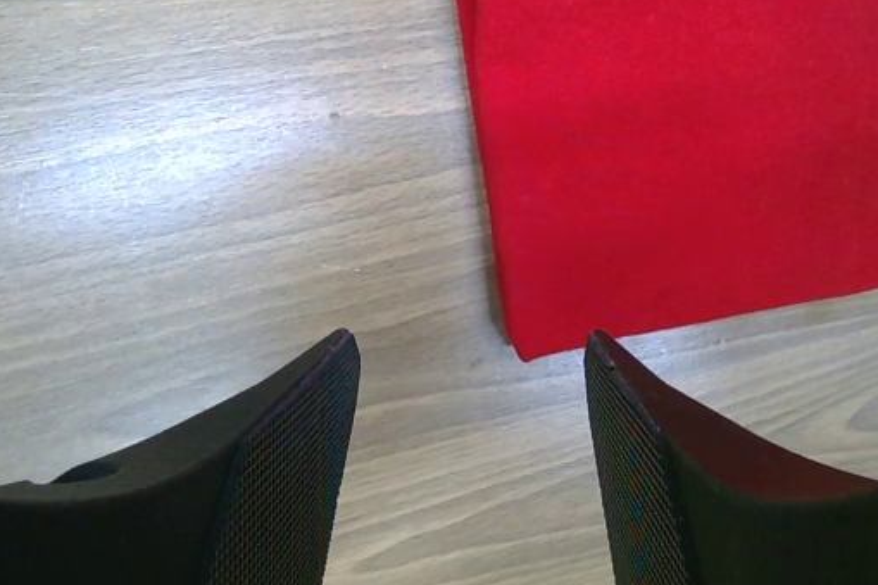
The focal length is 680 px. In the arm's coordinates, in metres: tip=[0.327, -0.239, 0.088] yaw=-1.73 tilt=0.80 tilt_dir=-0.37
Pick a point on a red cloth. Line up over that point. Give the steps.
Red cloth: at (746, 47)
Spot straight below the gripper: (430, 298)
Gap right in the picture: about 0.105 m
Gap up in the picture: about 0.083 m
Picture right, in the arm's axes = (cos(yaw), sin(yaw)) = (cos(-1.73), sin(-1.73)) = (-0.159, -0.987)
Picture up, in the arm's axes = (-sin(yaw), cos(yaw)) = (0.987, -0.159)
Move = gap right * picture right + gap up * picture up = 0.105 * (-0.159, -0.987) + 0.083 * (0.987, -0.159) = (0.065, -0.117) m
Goal = tip + move = (0.327, -0.239) + (0.065, -0.117) = (0.392, -0.356) m
Distance to move = sqrt(0.065^2 + (-0.117)^2) = 0.134 m
Already lined up (within 0.02 m)? 0.134 >= 0.02, so no
